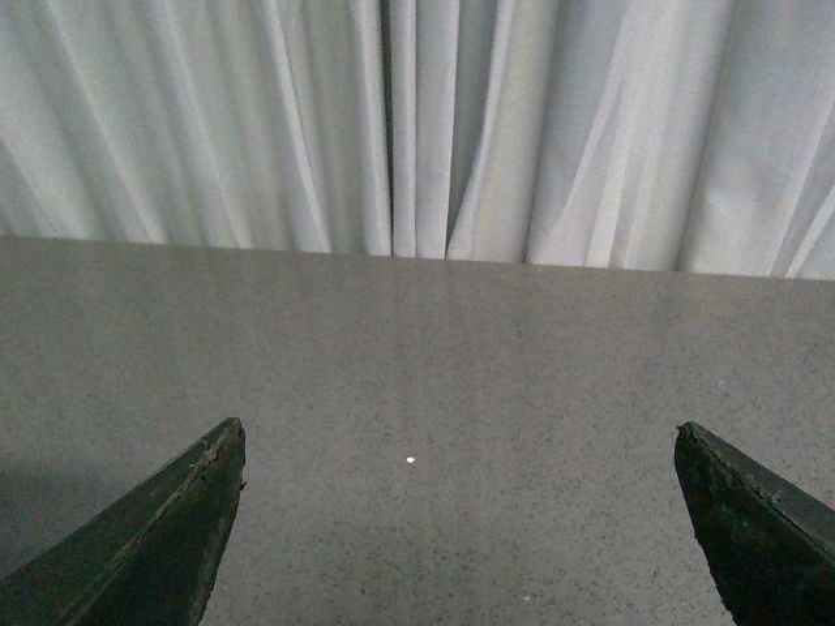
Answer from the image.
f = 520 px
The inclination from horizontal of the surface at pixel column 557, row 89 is 88°.
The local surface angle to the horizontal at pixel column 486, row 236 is 87°.
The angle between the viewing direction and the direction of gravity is 59°.
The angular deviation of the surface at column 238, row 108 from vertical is 2°.
